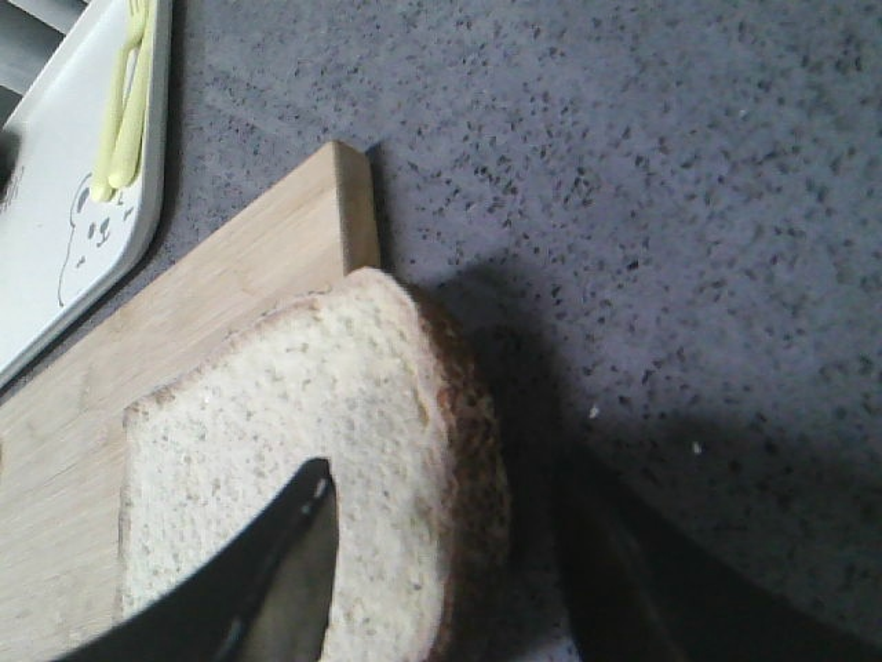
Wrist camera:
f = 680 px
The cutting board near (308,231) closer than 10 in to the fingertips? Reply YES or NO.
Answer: YES
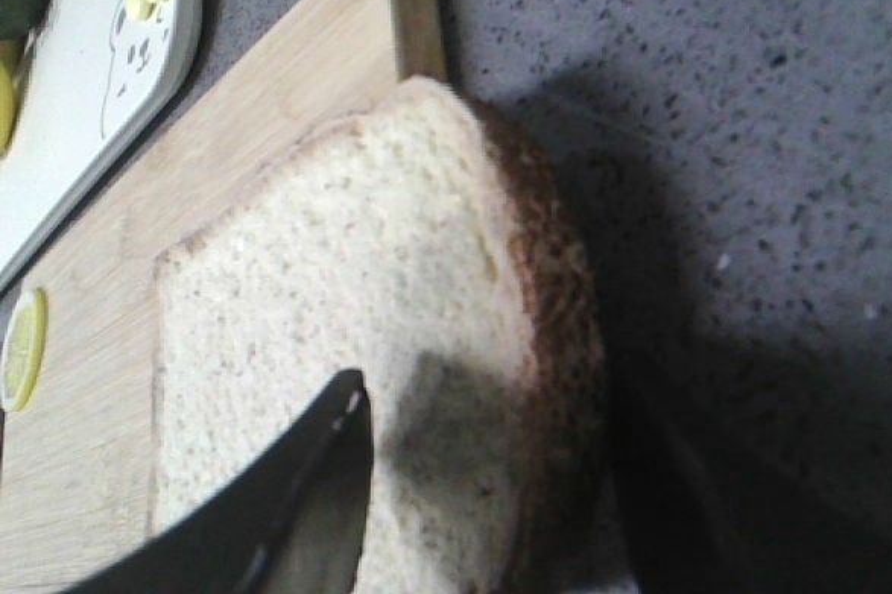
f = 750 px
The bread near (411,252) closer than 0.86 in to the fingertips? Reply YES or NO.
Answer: NO
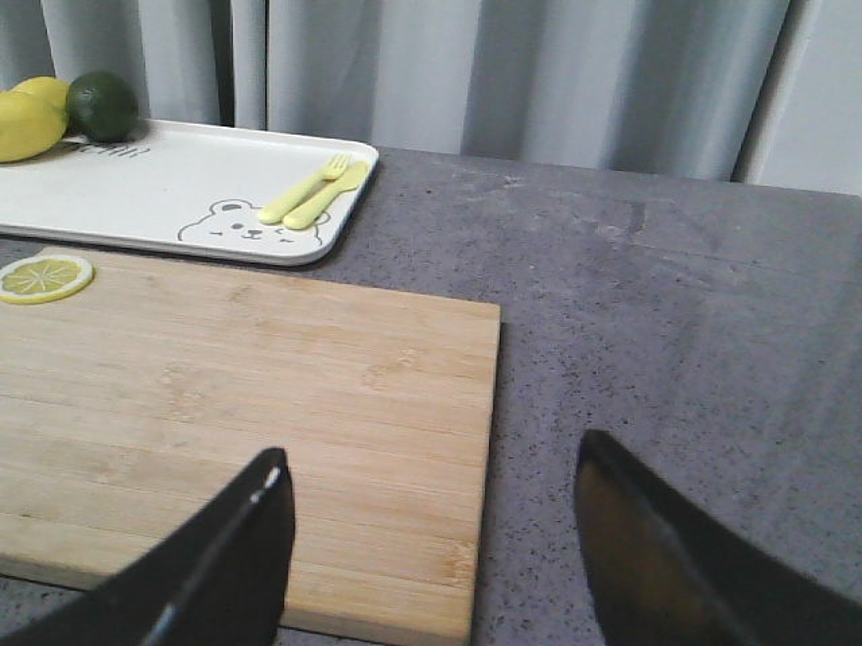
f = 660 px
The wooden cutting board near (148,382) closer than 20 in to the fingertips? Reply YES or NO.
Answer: YES
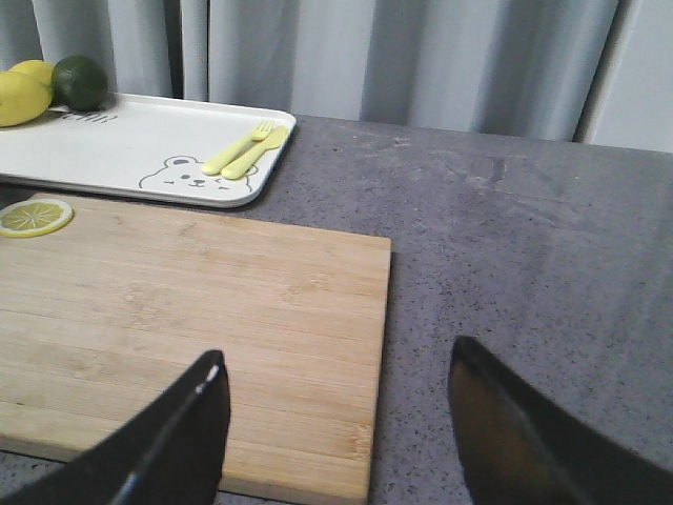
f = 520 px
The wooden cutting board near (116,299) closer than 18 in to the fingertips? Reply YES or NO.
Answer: YES
